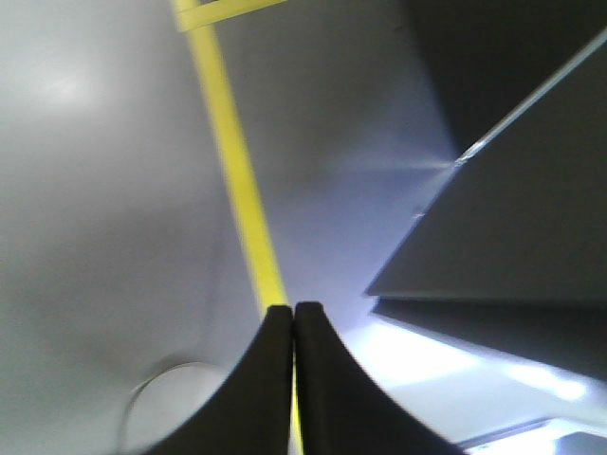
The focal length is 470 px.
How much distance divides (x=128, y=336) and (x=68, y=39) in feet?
2.524

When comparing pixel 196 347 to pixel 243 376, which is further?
pixel 196 347

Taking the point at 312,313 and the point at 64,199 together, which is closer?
the point at 312,313

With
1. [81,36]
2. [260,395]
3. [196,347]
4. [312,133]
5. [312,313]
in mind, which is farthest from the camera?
[81,36]

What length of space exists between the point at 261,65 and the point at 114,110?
36.1 centimetres

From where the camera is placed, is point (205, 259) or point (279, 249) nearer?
point (205, 259)

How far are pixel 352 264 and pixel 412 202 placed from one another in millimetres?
238

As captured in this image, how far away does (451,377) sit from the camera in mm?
1186

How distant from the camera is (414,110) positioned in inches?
46.22

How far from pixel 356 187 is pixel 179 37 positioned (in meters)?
0.684

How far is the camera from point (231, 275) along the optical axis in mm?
1029

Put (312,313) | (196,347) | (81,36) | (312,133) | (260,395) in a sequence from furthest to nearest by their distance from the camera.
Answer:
(81,36)
(312,133)
(196,347)
(312,313)
(260,395)

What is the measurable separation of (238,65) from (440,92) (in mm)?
556

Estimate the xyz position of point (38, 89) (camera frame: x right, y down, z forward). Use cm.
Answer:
(-60.6, -29.4, 112.4)

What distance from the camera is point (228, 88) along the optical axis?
126.9 centimetres

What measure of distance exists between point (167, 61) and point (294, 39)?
382 mm

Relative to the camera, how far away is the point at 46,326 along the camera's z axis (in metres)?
0.999

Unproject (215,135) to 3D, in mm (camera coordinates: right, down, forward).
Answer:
(-194, -196, 1191)

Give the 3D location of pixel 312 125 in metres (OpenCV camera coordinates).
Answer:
(0.051, -0.211, 1.138)

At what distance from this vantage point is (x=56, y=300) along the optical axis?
1.010 metres

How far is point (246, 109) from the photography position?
1.138 meters

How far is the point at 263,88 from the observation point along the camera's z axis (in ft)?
3.536

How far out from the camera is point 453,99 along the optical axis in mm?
1250
